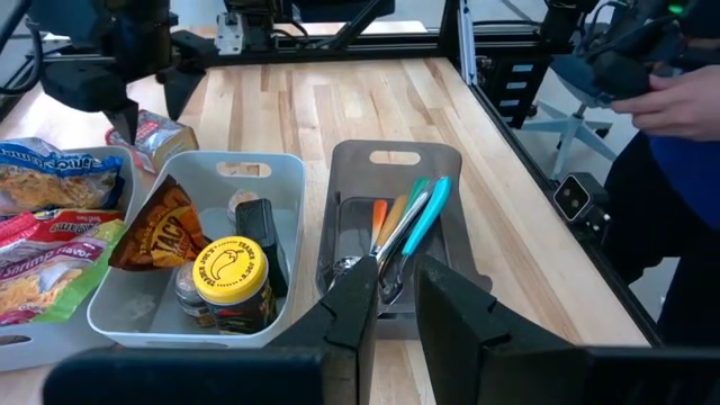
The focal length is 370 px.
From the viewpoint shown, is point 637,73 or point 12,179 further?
point 637,73

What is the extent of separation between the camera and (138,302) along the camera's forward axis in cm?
30.0

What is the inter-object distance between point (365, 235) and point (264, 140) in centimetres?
21.8

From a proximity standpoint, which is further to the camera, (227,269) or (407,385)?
(407,385)

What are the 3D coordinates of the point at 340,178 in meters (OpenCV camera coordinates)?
(-0.026, -0.032, 0.413)

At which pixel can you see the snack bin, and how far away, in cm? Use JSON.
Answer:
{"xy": [78, 243], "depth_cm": 28.6}

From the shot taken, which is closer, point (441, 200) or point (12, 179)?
point (12, 179)

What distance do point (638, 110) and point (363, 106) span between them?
367 millimetres

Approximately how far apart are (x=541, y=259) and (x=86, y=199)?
453 millimetres

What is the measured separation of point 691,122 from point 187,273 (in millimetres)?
432

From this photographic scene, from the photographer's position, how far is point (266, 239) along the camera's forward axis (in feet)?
0.963

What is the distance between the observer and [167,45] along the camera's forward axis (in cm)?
37.1

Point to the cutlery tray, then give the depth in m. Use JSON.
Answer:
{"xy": [351, 231], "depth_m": 0.404}

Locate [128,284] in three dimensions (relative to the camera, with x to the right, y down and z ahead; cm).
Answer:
(-18.8, 6.3, 29.0)

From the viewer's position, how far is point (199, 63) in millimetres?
434

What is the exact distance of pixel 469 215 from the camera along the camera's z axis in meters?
0.435

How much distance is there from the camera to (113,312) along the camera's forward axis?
0.266 m

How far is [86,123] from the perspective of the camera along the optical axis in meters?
0.515

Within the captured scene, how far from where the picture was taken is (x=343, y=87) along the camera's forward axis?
622 millimetres
